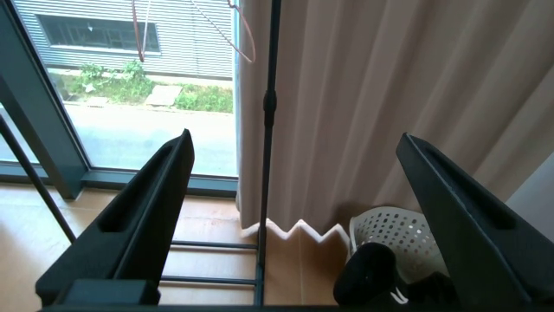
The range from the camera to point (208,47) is 1.05 metres.
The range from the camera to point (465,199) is 0.12 metres.
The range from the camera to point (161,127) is 1.32 metres.
